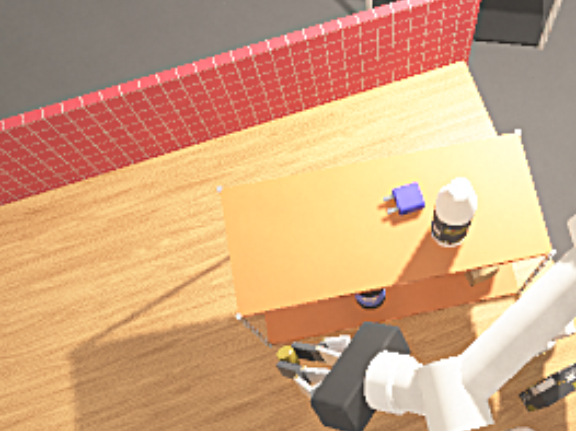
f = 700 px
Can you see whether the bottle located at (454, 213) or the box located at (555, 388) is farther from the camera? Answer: The box
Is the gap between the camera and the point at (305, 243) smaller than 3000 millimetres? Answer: Yes
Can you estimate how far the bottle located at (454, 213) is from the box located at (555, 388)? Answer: 401 millimetres
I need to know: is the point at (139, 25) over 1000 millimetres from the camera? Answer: Yes
